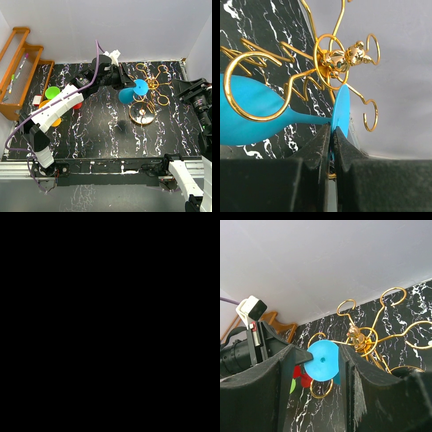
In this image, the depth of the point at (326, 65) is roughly 20 centimetres.
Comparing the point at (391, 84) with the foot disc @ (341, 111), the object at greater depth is the point at (391, 84).
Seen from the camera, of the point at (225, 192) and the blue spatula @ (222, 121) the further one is the blue spatula @ (222, 121).
